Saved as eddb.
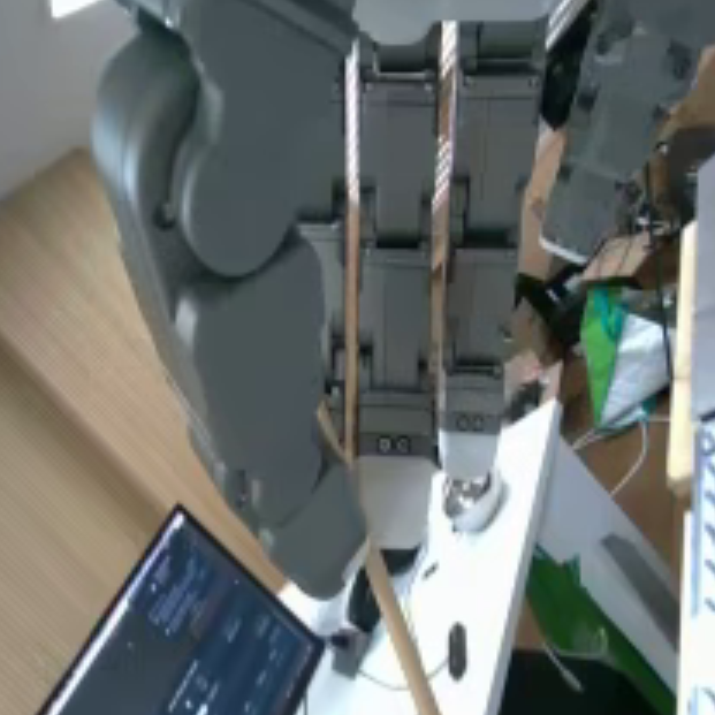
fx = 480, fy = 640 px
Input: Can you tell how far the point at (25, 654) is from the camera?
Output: 7.0 ft
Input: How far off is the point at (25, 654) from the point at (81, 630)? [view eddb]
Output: 0.7 ft
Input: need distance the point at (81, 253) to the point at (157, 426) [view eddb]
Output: 2.7 ft
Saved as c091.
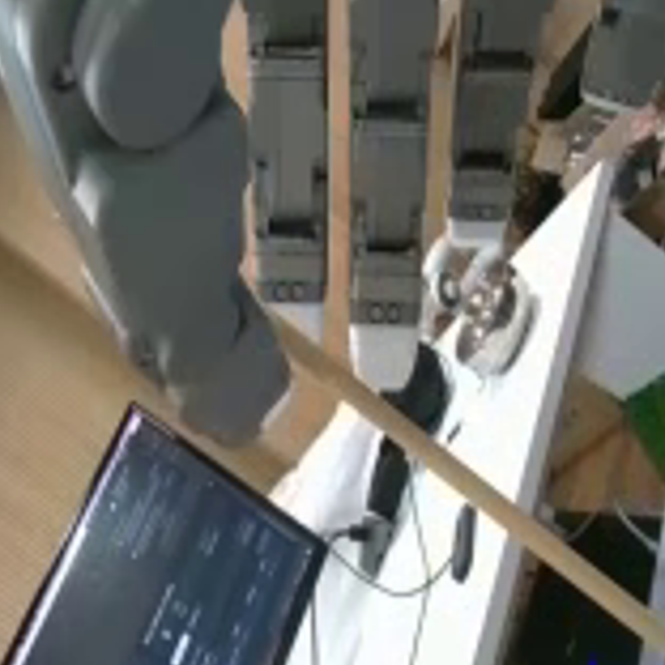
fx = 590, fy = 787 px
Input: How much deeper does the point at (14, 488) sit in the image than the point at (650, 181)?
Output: 2.2 ft
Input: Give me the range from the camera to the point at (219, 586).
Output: 2.7 ft
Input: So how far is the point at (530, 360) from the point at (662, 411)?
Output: 1.6 ft
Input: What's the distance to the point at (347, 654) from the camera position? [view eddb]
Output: 2.5 ft
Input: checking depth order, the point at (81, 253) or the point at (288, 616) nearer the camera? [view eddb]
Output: the point at (288, 616)
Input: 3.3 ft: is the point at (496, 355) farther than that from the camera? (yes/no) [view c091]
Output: no
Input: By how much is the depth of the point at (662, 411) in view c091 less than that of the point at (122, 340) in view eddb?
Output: 5.0 ft
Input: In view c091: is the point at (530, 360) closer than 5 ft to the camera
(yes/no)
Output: yes
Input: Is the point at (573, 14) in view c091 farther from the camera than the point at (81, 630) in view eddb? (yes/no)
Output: yes
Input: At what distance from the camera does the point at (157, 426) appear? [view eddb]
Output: 8.1 ft
